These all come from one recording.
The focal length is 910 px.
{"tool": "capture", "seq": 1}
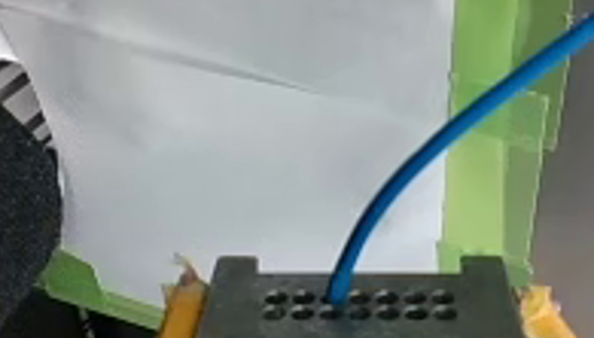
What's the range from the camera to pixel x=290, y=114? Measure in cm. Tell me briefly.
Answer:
It's roughly 41.6 cm from the lens.
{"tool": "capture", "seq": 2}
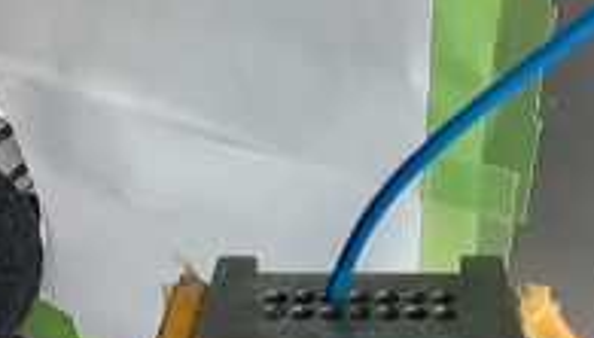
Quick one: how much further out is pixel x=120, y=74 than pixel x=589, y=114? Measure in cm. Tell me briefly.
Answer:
13.3 cm behind.
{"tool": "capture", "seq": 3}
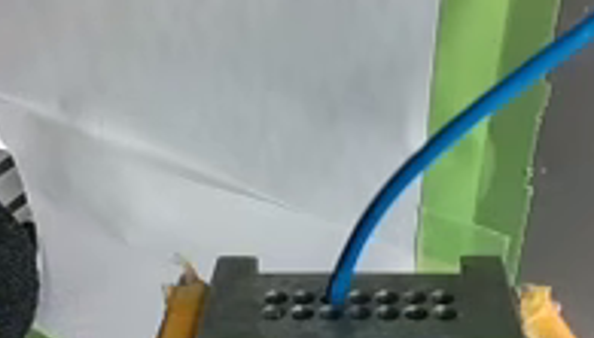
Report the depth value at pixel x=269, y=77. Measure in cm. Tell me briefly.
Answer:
Close to 38.3 cm.
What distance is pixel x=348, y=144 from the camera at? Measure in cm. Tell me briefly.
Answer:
Maybe 37.6 cm.
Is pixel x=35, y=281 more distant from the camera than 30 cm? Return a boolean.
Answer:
True
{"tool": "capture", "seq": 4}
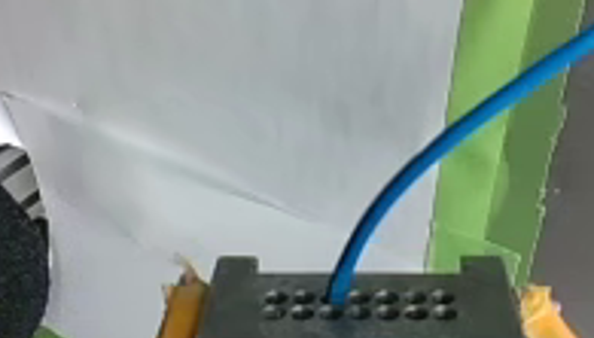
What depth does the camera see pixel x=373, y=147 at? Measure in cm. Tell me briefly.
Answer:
It's roughly 37.3 cm from the lens.
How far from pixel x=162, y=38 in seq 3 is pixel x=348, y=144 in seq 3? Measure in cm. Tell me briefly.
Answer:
The distance is about 9.9 cm.
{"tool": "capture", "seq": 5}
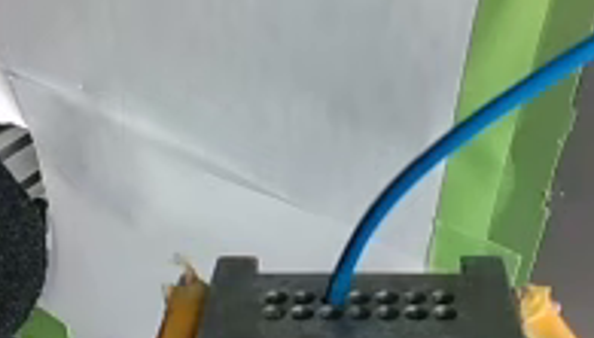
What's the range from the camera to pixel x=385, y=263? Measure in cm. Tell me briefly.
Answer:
Close to 40.5 cm.
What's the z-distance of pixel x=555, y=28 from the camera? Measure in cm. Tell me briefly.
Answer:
I'd say 30.2 cm.
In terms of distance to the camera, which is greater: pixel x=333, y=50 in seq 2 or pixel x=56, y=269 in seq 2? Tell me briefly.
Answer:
Pixel x=56, y=269 in seq 2 is further away.
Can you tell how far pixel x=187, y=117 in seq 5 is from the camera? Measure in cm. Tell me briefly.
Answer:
44.8 cm or so.
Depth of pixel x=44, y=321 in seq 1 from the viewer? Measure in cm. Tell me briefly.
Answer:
Its depth is about 95.3 cm.
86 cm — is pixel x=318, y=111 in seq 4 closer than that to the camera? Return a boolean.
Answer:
True
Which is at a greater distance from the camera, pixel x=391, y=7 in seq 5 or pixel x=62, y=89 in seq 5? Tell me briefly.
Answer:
Pixel x=62, y=89 in seq 5, I'd say.
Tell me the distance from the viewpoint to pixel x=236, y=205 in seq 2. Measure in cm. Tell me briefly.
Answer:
That's 45.2 cm.
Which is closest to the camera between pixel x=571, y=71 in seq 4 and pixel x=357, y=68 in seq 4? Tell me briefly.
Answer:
pixel x=571, y=71 in seq 4
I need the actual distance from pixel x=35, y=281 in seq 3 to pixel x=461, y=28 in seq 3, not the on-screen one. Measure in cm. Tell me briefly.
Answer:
approx 34.8 cm
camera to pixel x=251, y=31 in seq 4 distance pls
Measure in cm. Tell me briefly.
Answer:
Looks like 38.2 cm.
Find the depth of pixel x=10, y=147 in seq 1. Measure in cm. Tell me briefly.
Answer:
Close to 53.5 cm.
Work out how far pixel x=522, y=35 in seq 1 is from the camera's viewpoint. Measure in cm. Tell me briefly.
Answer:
Somewhere near 32.3 cm.
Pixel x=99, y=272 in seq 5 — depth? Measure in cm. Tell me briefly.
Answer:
56.3 cm or so.
